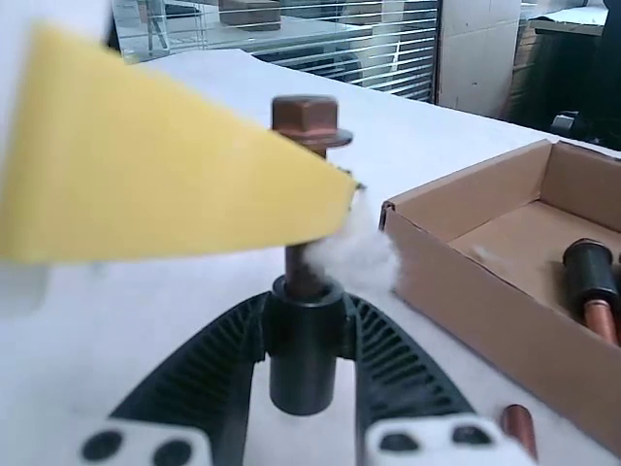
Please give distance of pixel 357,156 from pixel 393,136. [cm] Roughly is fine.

6 centimetres.

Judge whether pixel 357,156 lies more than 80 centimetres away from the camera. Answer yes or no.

No.

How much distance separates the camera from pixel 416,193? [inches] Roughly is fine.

8 inches.

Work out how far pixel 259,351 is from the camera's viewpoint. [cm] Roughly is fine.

11 centimetres.

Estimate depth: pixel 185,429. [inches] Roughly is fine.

3 inches.

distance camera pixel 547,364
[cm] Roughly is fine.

15 centimetres.

